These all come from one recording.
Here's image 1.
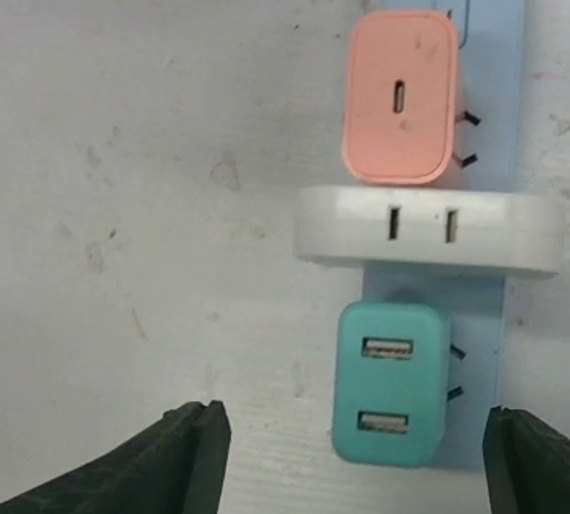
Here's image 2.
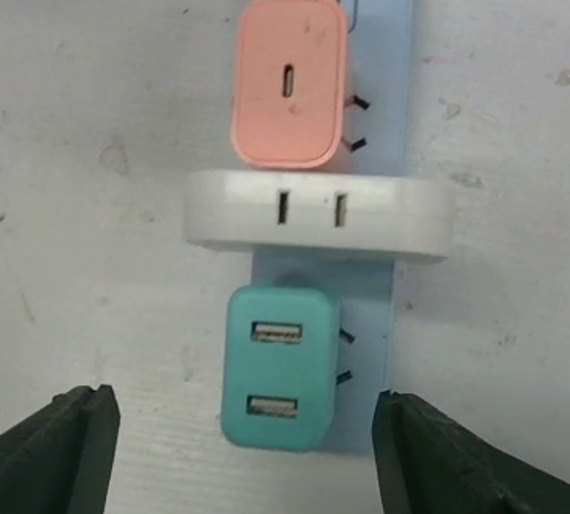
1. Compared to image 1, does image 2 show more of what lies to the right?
Yes.
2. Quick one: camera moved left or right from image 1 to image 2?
Right.
